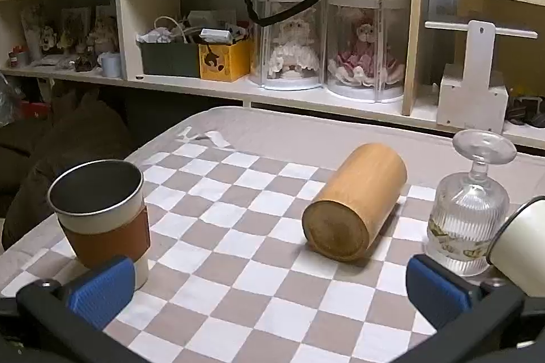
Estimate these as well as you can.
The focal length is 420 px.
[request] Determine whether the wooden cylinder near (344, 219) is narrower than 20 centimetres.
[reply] yes
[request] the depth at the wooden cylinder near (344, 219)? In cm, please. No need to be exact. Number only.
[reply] 36
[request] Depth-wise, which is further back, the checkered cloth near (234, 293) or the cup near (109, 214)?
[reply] checkered cloth
